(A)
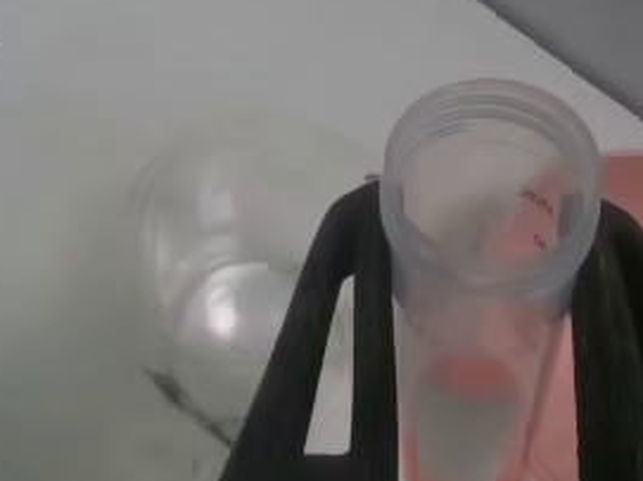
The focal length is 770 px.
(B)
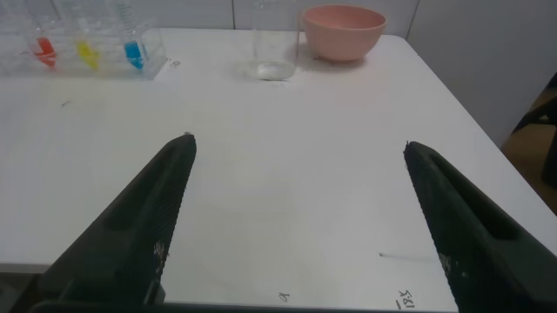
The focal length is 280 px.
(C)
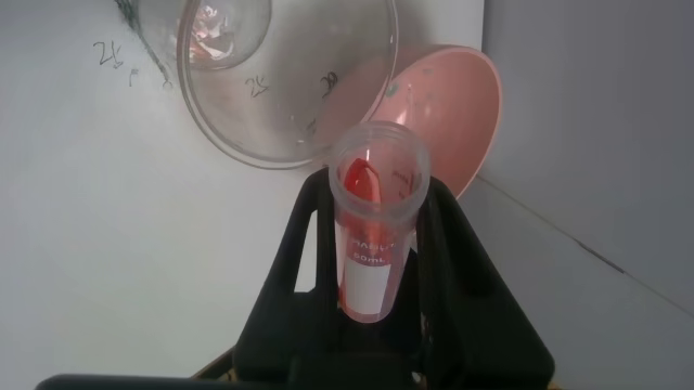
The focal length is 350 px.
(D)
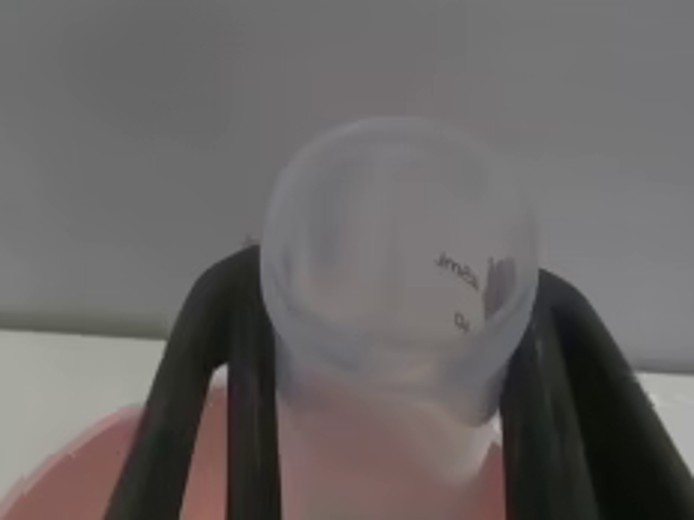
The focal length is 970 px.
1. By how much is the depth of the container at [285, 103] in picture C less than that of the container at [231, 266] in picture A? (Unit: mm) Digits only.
85
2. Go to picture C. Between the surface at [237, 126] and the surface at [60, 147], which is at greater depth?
surface at [237, 126]
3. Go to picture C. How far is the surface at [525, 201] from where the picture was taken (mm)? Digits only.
404
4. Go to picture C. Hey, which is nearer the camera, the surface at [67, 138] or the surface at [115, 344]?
surface at [67, 138]
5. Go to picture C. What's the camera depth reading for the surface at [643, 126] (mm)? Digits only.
248
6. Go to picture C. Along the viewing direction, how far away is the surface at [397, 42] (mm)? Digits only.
257
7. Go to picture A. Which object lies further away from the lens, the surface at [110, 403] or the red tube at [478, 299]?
surface at [110, 403]
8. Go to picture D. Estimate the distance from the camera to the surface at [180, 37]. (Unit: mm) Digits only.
250
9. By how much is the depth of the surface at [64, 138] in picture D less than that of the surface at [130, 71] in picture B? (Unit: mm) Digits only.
191
